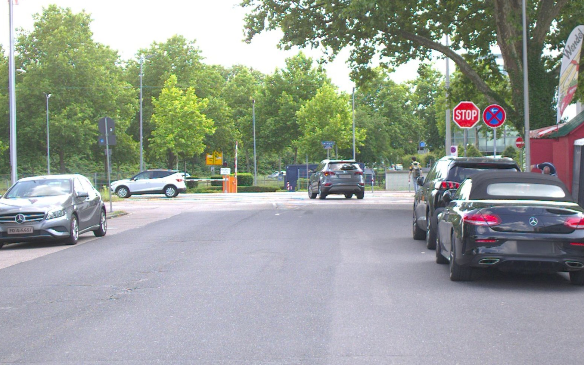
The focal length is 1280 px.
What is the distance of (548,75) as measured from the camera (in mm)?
44360

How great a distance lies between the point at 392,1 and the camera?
38926 millimetres

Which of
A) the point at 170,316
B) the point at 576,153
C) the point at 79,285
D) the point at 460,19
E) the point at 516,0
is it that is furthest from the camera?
the point at 460,19

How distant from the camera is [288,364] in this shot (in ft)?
32.0

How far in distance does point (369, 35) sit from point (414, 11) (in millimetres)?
2791

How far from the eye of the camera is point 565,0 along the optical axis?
45593 millimetres

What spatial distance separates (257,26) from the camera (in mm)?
48058

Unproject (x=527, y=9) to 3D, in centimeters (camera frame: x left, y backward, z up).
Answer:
(-822, -4469, 600)

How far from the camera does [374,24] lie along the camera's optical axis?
4737cm

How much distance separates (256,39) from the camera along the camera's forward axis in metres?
48.1

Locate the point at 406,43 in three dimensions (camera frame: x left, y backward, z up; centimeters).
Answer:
(-415, -4624, 498)

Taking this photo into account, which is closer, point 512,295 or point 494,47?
point 512,295

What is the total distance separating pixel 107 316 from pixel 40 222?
12653 mm

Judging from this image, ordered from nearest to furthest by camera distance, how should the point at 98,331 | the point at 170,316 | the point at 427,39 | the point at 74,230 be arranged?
the point at 98,331 → the point at 170,316 → the point at 74,230 → the point at 427,39

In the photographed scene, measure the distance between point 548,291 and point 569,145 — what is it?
24.1m

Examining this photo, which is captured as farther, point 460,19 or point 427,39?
point 460,19

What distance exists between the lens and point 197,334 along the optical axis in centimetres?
1150

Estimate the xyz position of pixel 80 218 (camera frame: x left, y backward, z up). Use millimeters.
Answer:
(4222, -25481, -715)

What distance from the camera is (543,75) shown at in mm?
44358

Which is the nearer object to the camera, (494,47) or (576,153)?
(576,153)

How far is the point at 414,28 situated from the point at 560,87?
20.1 feet

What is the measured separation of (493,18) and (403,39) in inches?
141

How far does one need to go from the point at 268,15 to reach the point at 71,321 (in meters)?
36.4
